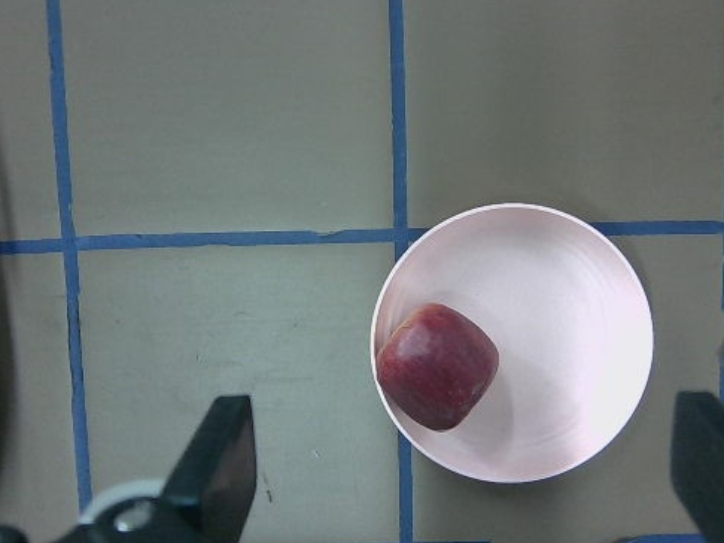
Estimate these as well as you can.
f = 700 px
Which of point (189, 422) and the apple located at (437, 366) is at the front, depth-wise?
[a] the apple located at (437, 366) [b] point (189, 422)
a

Depth reading at the plate located at (563, 321)?
[a] 49.8 cm [b] 98.0 cm [c] 69.9 cm [d] 35.5 cm
a

What is the distance between the camera and point (397, 328)?
[a] 26.6 cm [b] 49.6 cm
b

camera to point (94, 142) distance pls
[a] 77.3 cm [b] 50.7 cm [c] 117.8 cm
b

Let me know the depth of point (431, 41).
[a] 24.3 cm [b] 48.4 cm
b

Point (127, 478) — depth?
[a] 54.0 cm [b] 31.3 cm [c] 93.0 cm
a

distance camera point (721, 448)
[a] 11.9 cm [b] 7.9 cm
a

Give the depth of point (399, 127) relative to the camera.
[a] 107.9 cm [b] 49.4 cm
b

